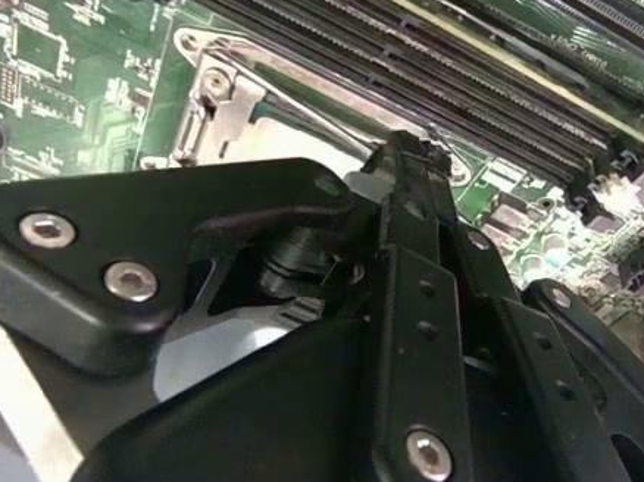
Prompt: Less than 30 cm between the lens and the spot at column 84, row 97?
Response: yes

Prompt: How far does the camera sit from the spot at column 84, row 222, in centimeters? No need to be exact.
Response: Measured from the camera, the spot at column 84, row 222 is 8 cm away.

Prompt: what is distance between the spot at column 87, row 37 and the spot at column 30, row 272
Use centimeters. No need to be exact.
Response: The straight-line distance between the spot at column 87, row 37 and the spot at column 30, row 272 is 14 cm.

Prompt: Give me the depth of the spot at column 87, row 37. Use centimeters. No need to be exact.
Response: The distance from the camera to the spot at column 87, row 37 comes out to 18 cm.

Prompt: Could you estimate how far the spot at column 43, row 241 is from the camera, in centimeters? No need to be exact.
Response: Relative to the camera, the spot at column 43, row 241 sits at a depth of 7 cm.

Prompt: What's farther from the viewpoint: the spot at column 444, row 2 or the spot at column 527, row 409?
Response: Between the spot at column 444, row 2 and the spot at column 527, row 409, the greater distance from the camera belongs to the spot at column 444, row 2.

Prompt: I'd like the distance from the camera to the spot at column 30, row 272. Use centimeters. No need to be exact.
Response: The spot at column 30, row 272 appears at a camera distance of 7 cm.

